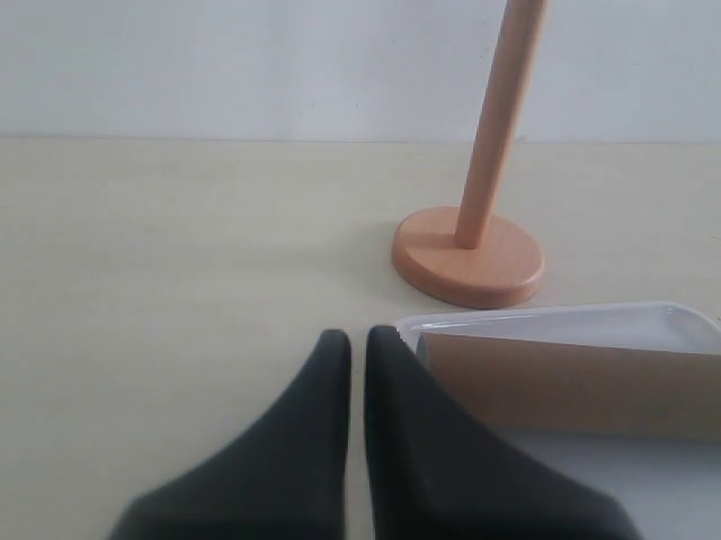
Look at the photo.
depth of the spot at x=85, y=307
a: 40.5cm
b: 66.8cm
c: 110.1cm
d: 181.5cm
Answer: a
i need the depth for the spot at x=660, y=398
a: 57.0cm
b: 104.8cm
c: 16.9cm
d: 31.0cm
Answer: d
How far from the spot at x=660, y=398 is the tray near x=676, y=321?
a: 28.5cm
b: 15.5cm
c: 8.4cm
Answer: b
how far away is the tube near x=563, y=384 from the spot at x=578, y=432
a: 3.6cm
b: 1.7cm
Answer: a
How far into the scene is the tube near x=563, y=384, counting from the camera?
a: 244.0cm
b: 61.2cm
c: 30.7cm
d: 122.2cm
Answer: c
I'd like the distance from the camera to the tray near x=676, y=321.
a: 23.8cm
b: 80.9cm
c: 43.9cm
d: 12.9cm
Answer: c
